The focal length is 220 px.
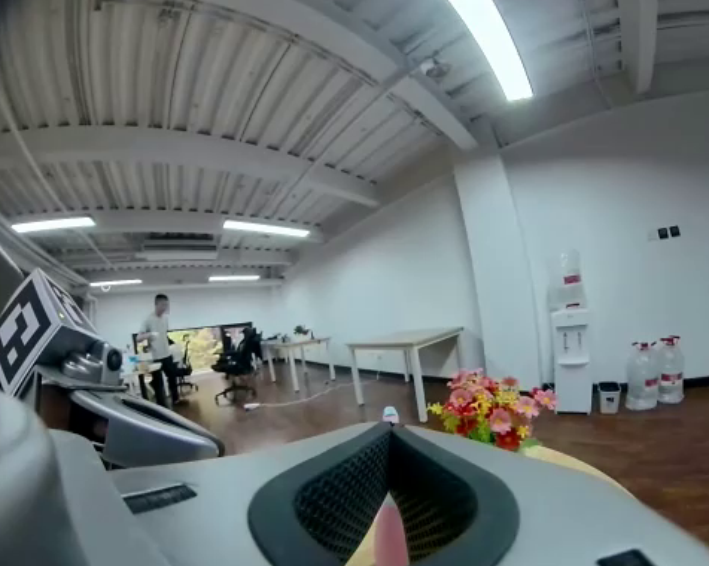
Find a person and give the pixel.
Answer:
[158,332]

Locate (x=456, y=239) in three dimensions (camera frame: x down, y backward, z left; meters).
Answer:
(-0.558, -2.542, -1.220)

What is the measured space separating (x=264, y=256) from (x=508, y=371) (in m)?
5.912

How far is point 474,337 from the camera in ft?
7.613

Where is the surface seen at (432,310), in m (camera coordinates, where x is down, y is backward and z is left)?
(0.354, -2.794, -1.015)

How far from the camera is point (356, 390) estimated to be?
2.556 meters

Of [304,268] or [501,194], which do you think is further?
[304,268]

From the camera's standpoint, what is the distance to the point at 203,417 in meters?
2.698

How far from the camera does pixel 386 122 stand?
234.2 centimetres

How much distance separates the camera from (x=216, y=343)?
6.623m

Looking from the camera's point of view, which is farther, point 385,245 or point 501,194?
point 385,245

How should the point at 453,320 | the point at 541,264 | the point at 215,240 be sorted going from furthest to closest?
the point at 215,240 > the point at 453,320 > the point at 541,264

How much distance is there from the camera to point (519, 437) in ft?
0.639

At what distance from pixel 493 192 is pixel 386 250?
5.895 feet

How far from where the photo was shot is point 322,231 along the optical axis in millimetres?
4950

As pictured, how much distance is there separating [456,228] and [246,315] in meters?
6.587

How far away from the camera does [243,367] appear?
155.41 inches

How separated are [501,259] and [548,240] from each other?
20.58 inches
